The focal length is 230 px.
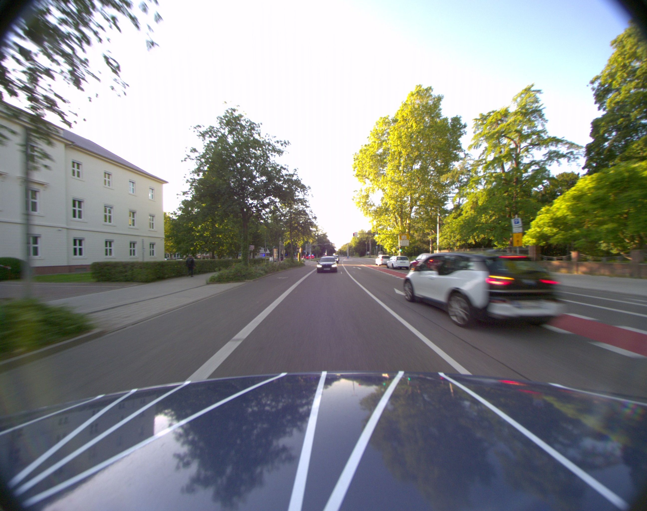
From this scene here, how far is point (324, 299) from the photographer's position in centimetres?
859

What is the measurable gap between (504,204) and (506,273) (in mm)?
22672

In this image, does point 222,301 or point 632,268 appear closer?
point 222,301

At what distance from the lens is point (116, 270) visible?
14.2 m

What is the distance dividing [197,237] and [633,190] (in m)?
34.1

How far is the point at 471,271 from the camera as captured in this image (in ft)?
15.8

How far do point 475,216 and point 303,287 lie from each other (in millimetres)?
21796

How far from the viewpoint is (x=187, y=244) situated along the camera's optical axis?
2660 cm

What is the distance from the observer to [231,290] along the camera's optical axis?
11.8 meters

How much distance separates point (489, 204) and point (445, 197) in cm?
1246

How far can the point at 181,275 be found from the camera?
1771 cm

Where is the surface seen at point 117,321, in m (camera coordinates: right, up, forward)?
(-5.83, -1.79, 6.38)

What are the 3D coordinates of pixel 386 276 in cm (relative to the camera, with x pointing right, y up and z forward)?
(465, -138, 1714)

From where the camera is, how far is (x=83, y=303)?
899 centimetres

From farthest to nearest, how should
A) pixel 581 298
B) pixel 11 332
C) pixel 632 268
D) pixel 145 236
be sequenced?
pixel 145 236 > pixel 632 268 > pixel 11 332 > pixel 581 298

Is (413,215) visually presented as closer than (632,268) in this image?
No

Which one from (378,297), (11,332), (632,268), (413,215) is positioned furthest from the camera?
(413,215)

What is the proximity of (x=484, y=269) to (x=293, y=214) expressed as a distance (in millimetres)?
31338

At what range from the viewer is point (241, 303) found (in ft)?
27.3

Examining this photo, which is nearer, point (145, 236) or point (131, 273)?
point (131, 273)

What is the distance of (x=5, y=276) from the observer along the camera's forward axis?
14.5 meters

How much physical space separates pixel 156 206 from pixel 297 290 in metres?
33.9

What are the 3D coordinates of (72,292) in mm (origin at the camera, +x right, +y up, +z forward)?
(-12919, -1749, 11645)
